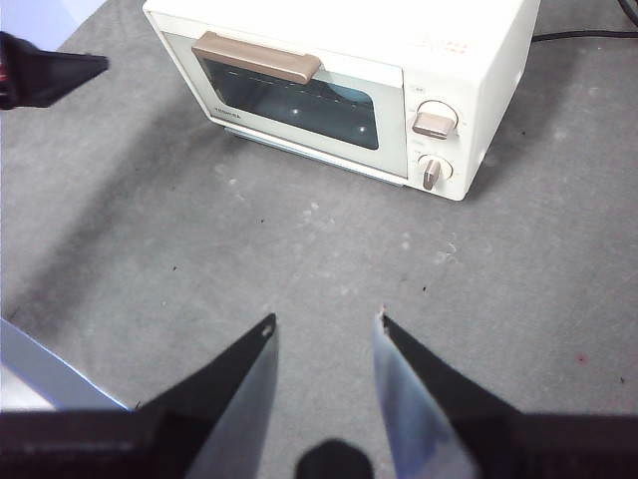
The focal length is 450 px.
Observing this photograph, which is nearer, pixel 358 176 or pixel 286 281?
pixel 286 281

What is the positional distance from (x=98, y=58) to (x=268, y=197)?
23.7 centimetres

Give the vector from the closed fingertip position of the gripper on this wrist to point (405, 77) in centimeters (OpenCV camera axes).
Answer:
(6.5, -15.9, 24.1)

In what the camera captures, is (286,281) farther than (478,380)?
Yes

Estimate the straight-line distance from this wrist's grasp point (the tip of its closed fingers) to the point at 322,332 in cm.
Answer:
35.7

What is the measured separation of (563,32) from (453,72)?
387 millimetres

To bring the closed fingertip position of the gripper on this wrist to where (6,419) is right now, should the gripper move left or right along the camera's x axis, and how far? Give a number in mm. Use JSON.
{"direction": "left", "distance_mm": 40}

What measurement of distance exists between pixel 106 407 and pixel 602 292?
0.529 m

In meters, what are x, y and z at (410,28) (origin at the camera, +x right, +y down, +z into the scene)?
(0.070, -0.176, 0.380)

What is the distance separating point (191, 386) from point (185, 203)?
542 mm

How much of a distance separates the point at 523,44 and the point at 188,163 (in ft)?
1.445

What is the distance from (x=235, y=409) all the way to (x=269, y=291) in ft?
1.422

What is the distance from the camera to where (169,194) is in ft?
2.000

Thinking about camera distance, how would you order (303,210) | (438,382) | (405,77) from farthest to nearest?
(303,210)
(405,77)
(438,382)

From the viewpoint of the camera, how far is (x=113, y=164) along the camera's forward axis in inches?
25.77

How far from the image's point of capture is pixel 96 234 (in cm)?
59.9

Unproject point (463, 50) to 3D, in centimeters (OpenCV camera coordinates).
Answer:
(10.8, -14.9, 35.8)

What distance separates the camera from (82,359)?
0.515 metres

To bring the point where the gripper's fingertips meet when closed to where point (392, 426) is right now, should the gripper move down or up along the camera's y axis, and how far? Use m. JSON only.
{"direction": "down", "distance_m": 0.020}

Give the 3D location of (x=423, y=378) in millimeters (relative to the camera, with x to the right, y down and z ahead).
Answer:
(20, 29, 91)

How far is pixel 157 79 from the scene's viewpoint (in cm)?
72.7

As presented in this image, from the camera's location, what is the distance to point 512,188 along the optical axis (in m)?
0.524

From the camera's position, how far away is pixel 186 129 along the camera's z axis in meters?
0.663

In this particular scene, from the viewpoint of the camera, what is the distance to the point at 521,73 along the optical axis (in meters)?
0.551

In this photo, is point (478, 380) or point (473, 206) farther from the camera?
point (473, 206)

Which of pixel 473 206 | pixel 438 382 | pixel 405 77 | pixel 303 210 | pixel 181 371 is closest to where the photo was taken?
pixel 438 382

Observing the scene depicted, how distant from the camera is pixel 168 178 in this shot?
0.624 metres
